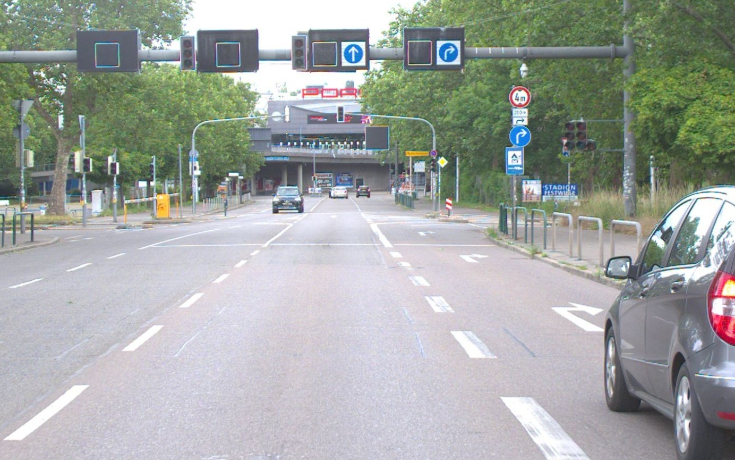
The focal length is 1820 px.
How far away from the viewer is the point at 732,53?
1821 inches

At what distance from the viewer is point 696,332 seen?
9.20m

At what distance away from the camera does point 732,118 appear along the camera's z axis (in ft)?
143

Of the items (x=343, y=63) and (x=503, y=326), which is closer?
(x=503, y=326)

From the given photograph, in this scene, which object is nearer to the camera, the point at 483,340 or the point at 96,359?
the point at 96,359

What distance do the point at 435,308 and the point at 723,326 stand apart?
1316 centimetres

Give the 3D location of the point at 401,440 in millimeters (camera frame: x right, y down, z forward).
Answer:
(205, 1255, 10949)

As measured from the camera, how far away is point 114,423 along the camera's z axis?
1167 centimetres

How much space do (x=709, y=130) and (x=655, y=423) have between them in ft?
107

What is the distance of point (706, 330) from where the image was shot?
8899 millimetres

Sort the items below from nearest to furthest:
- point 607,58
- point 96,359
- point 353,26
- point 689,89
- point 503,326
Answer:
point 96,359, point 503,326, point 689,89, point 353,26, point 607,58

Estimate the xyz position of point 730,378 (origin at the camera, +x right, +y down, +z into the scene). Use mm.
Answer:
(1807, 735, 9089)

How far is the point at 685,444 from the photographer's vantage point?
11.0 meters

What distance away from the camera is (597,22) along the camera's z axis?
5851cm

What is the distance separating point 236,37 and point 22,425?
4293cm

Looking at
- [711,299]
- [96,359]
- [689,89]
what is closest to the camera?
[711,299]

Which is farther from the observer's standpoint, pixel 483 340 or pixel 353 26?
pixel 353 26

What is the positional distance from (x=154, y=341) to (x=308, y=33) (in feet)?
121

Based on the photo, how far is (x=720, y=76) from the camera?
4535cm

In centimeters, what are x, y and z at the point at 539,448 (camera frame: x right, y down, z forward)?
(101, 127, 1074)

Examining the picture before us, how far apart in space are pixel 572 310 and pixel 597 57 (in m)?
37.0

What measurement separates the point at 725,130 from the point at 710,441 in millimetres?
35260

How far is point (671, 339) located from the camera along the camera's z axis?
10.6 meters
